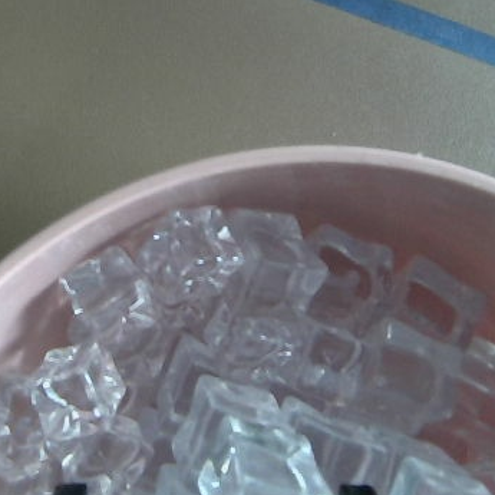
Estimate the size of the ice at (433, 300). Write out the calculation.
Physical size ≈ 2.4 cm
Edge pixels: (399, 283), (477, 322)
Apparent size = √((477 − 399)² + (322 − 283)²) = 87 px
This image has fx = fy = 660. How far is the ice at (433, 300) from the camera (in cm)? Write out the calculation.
Distance = focal length × physical size / apparent size = 660 × 2.4 / 87 = 18.2 cm
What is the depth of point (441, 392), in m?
0.179
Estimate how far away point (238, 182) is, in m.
0.152
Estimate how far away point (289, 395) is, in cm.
17.8
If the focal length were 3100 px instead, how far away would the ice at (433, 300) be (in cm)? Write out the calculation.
Distance = focal length × physical size / apparent size = 3100 × 2.4 / 87 = 85.5 cm
